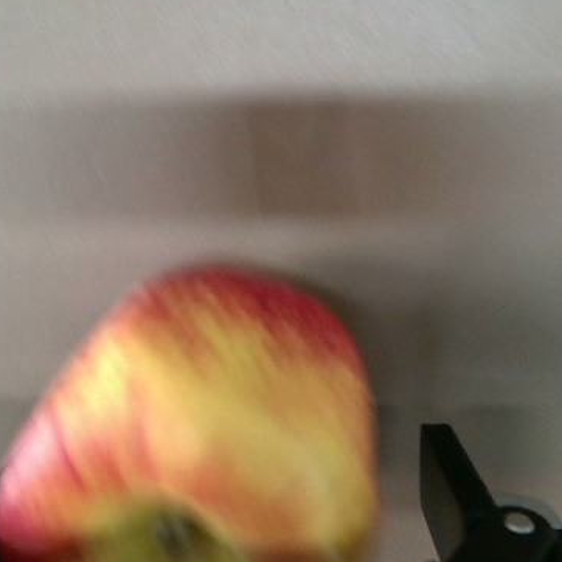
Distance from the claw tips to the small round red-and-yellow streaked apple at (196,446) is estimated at 0.057 meters.
